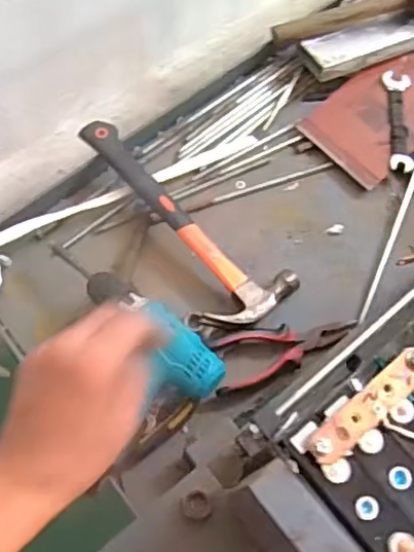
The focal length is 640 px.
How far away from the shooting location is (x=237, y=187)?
2.761ft

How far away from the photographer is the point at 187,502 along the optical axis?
1.912 ft

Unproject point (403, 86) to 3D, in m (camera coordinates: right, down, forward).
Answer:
(0.270, -0.261, 0.874)

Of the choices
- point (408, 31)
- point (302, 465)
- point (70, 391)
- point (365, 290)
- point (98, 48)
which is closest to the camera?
point (70, 391)

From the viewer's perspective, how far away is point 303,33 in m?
0.87

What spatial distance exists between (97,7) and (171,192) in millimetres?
588

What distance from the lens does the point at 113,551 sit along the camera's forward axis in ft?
1.87

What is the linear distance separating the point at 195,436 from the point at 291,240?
0.28 metres

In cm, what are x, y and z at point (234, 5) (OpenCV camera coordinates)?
(6.5, -63.6, 147.4)

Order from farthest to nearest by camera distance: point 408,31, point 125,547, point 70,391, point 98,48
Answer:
point 98,48 > point 408,31 > point 125,547 > point 70,391

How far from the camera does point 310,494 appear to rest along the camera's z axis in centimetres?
42.8

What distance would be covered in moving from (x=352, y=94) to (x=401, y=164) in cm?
12.6

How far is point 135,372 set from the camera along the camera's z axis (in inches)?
16.50

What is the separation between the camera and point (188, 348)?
0.68 meters

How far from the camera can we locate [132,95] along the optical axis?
1426 millimetres

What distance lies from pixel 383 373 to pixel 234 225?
1.351 ft

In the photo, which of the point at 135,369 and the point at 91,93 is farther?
the point at 91,93

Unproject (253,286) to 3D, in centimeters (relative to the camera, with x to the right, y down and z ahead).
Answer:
(5.4, 1.2, 75.8)

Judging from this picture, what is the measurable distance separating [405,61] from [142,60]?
0.68m

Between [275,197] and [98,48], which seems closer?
[275,197]

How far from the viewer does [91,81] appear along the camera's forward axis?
4.410 ft

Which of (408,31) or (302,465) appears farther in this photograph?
(408,31)

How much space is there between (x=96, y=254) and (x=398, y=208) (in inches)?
15.49
